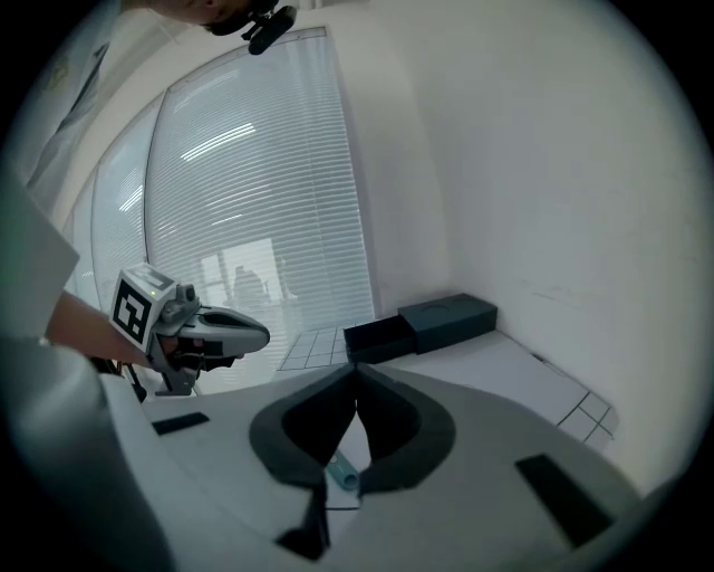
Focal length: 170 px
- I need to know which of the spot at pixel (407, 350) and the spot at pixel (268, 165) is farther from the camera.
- The spot at pixel (268, 165).
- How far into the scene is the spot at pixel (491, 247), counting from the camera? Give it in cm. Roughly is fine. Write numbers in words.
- Thirty-six centimetres.
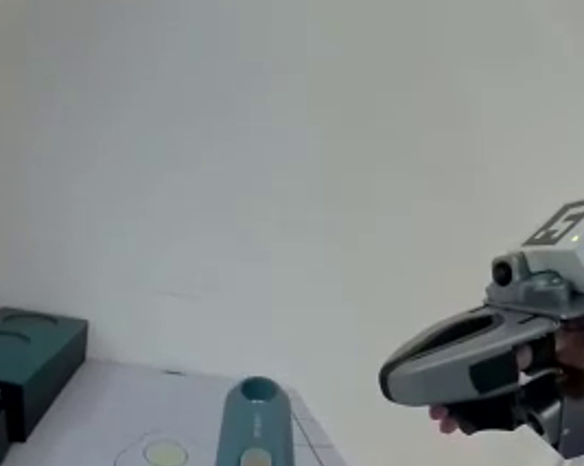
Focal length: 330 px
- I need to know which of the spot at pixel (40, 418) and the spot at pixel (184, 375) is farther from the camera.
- The spot at pixel (184, 375).
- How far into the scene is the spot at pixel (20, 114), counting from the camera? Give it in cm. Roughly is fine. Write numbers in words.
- Forty-two centimetres.
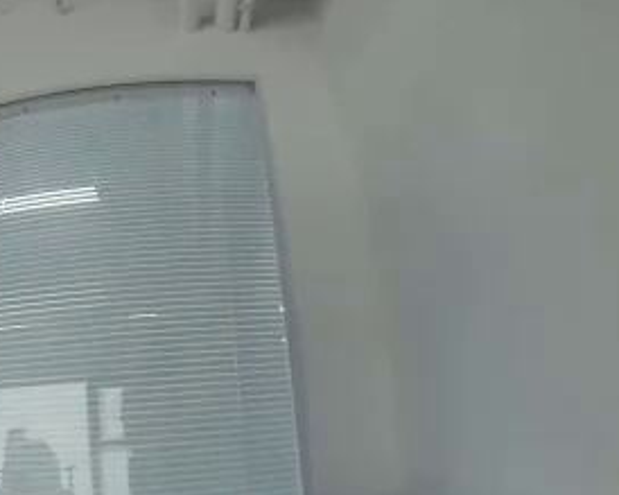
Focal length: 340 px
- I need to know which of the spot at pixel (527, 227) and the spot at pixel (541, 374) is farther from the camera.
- The spot at pixel (527, 227).
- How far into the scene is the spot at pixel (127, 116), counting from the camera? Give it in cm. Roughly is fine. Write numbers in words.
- One hundred eighteen centimetres.
